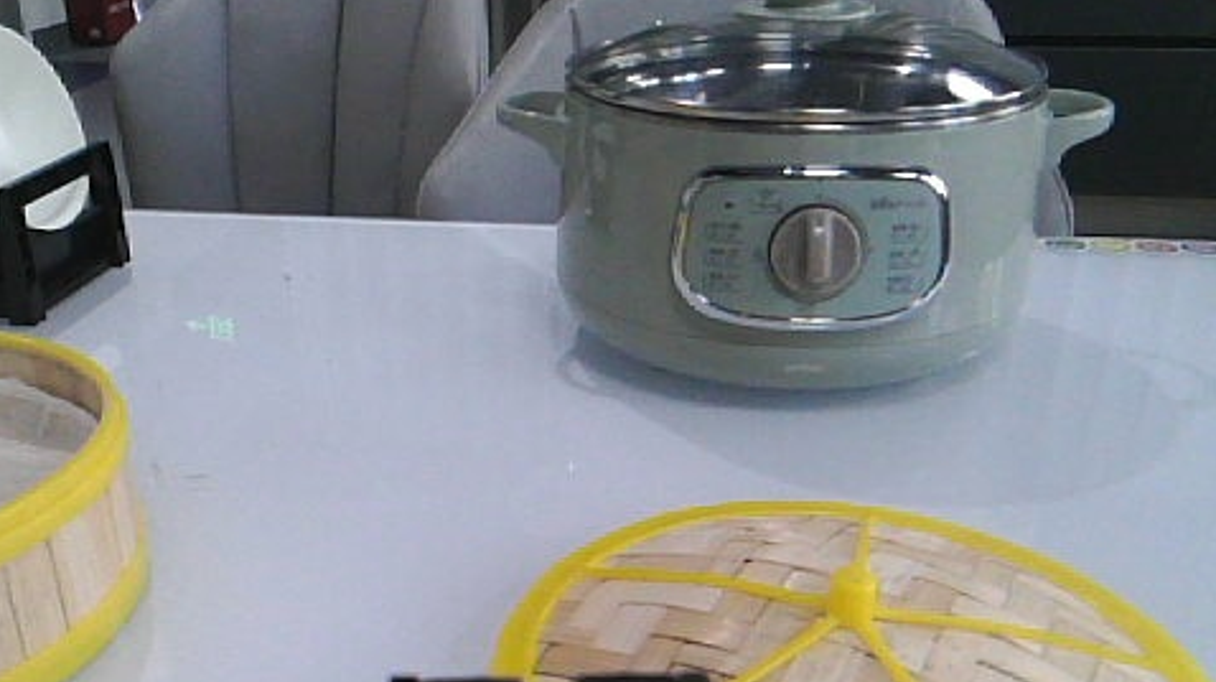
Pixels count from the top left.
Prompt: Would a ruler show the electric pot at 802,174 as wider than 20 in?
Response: no

